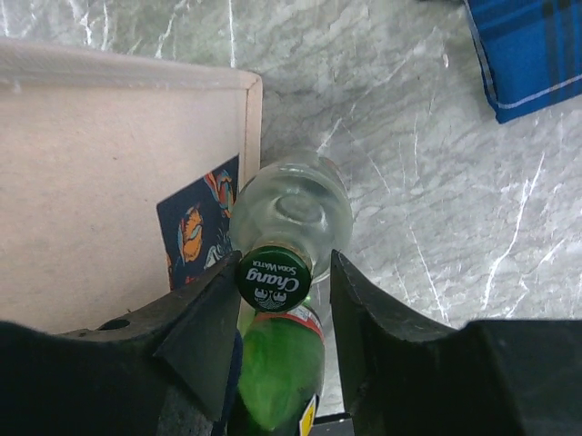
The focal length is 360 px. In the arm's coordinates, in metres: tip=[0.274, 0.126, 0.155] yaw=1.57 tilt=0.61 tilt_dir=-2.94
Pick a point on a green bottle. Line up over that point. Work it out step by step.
Green bottle: at (284, 353)
Spot straight below the gripper: (285, 260)
Offset right in the picture ≈ -0.016 m
Offset up in the picture ≈ -0.103 m
Picture right, in the arm's axes = (cos(yaw), sin(yaw)) = (cos(1.57), sin(1.57)) = (0.001, 1.000)
Picture up, in the arm's axes = (-sin(yaw), cos(yaw)) = (-1.000, 0.001)
Move = offset right · picture right + offset up · picture up = -0.016 · (0.001, 1.000) + (-0.103) · (-1.000, 0.001) = (0.103, -0.016) m
Target = tip + move = (0.274, 0.126) + (0.103, -0.016) = (0.377, 0.110) m
Distance to move = √(0.103² + (-0.016)²) = 0.104 m
Lined up to begin with (within 0.02 m)? 0.104 ≥ 0.02, so no
